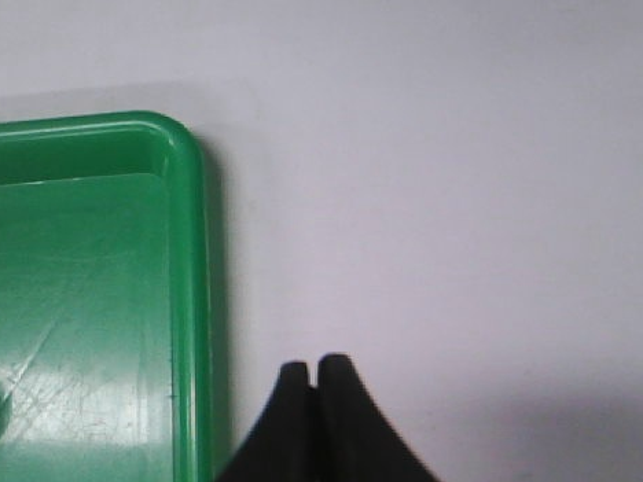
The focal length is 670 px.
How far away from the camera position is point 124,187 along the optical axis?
0.317m

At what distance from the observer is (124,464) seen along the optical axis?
28.5 centimetres

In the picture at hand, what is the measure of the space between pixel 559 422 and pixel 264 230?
0.494ft

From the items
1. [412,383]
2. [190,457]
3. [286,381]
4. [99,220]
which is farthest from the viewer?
[99,220]

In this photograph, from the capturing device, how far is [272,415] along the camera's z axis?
0.304ft

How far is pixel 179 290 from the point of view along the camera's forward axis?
0.282m

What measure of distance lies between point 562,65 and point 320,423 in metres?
0.285

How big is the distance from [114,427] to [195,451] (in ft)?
0.166

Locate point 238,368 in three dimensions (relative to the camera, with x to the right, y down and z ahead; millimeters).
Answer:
(-36, 55, 295)

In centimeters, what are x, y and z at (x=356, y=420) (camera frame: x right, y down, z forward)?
(0.5, 2.4, 9.0)

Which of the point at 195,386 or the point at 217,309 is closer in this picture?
the point at 195,386

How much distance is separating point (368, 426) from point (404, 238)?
0.223m

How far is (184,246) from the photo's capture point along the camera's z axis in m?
0.285

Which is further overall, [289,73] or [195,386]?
[289,73]

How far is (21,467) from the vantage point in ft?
0.937

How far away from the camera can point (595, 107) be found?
32.2cm

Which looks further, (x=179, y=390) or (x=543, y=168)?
(x=543, y=168)

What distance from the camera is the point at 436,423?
288 mm

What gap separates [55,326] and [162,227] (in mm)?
64

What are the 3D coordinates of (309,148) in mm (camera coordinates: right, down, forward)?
(-6, -44, 321)

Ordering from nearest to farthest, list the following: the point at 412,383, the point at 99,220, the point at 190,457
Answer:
1. the point at 190,457
2. the point at 412,383
3. the point at 99,220

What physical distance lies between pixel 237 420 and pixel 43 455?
0.269 ft

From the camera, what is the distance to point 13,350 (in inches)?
11.76
